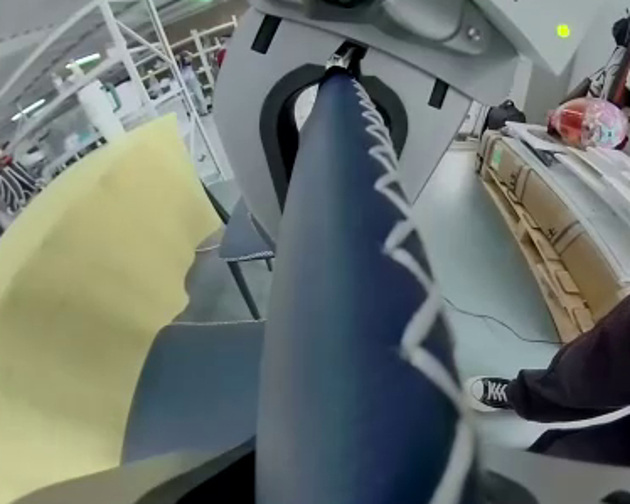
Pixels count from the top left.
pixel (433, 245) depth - 45 inches.
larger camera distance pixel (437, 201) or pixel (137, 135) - Pixel (437, 201).
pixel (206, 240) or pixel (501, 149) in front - Pixel (206, 240).
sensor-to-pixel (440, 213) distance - 51 inches.
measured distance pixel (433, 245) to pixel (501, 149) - 27 inches.
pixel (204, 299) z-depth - 47 inches.
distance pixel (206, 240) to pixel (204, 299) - 15 inches.
